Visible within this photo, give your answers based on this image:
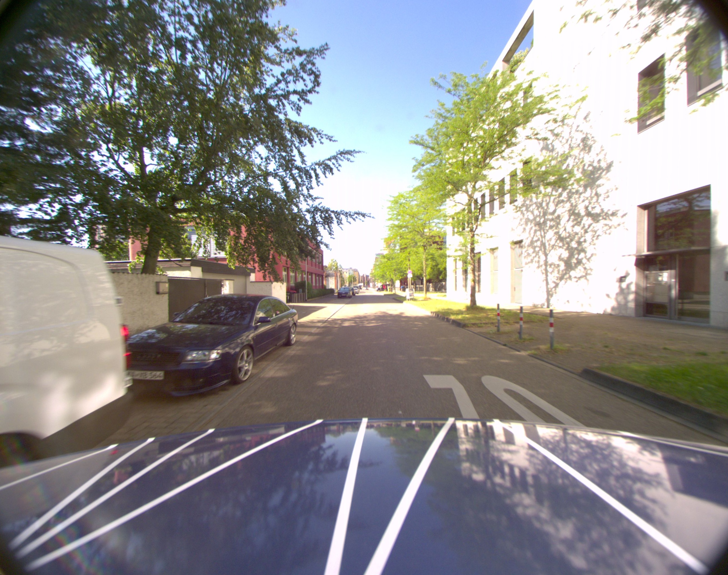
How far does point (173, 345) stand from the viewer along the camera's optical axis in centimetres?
384

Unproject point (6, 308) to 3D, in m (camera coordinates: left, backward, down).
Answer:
(2.16, -1.54, 0.11)

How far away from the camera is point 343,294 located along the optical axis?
36179 mm

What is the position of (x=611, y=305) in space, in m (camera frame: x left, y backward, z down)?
(-10.29, -10.69, 0.63)

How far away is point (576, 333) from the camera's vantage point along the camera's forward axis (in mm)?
8344

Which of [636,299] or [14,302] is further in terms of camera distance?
[636,299]

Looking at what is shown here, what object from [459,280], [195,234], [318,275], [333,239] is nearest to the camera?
[333,239]

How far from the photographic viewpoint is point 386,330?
33.7ft

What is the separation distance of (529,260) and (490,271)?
5.11 metres

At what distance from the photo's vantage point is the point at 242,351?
4216 mm

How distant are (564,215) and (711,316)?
716 centimetres

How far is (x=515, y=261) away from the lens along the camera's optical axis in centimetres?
1804

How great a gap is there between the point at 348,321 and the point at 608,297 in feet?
37.0

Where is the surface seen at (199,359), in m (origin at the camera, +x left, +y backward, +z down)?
(2.30, -3.54, 0.96)

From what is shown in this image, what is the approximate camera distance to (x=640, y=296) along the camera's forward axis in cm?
972

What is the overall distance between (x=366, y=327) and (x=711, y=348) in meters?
9.59

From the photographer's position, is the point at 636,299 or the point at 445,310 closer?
the point at 636,299

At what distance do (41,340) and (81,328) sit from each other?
0.25 m

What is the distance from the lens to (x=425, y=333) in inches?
378

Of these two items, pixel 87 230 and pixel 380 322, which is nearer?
pixel 87 230

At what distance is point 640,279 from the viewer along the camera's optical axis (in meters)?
9.70

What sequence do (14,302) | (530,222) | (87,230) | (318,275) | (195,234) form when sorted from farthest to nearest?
(318,275) > (530,222) > (195,234) > (87,230) > (14,302)

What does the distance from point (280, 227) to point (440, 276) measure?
52058mm
